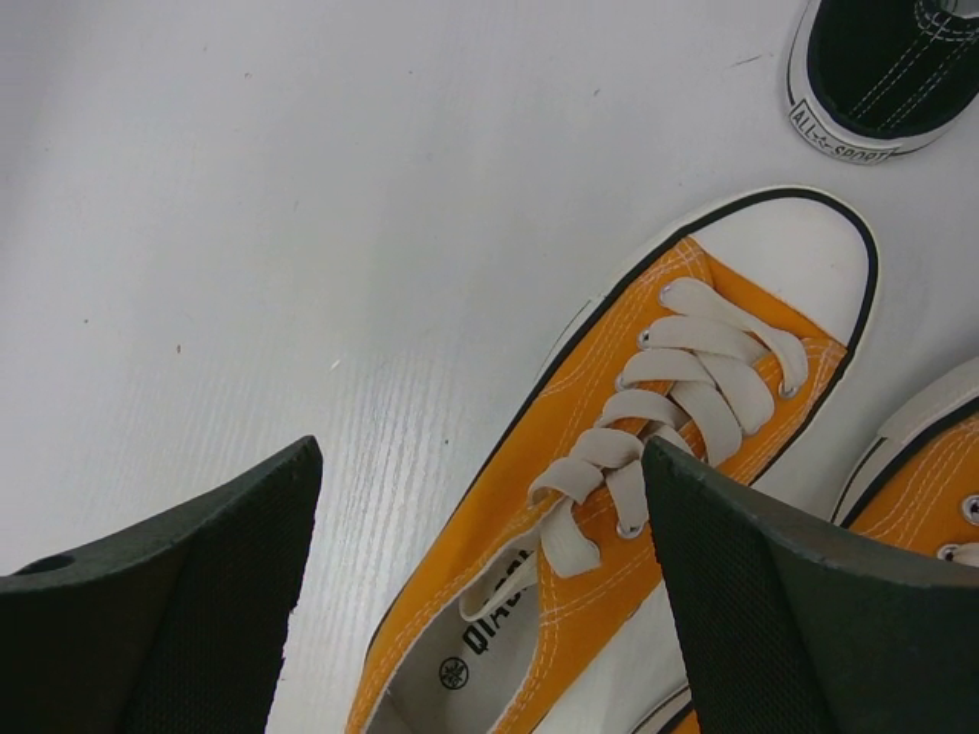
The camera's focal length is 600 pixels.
If the orange shoe at column 522, row 620 tows the black canvas sneaker at column 881, row 69 behind it, which way is the pair heading in the image, right or left?
Left.
If this photo were mirrored by mistake, on which side of the black canvas sneaker at column 881, row 69 would the orange shoe at column 522, row 620 appear, right or left?
Right.
